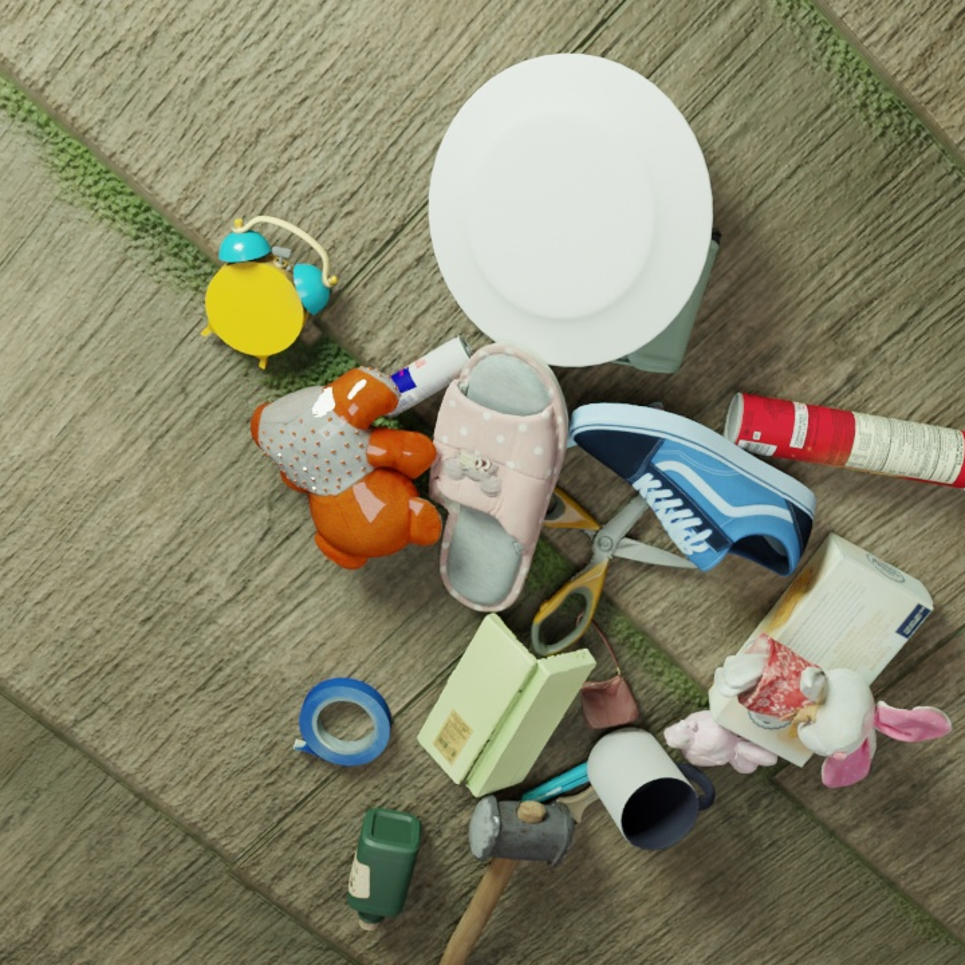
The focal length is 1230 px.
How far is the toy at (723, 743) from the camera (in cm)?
120.1
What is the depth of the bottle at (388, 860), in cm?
127.7
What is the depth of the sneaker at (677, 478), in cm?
105.3
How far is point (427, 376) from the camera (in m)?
1.056
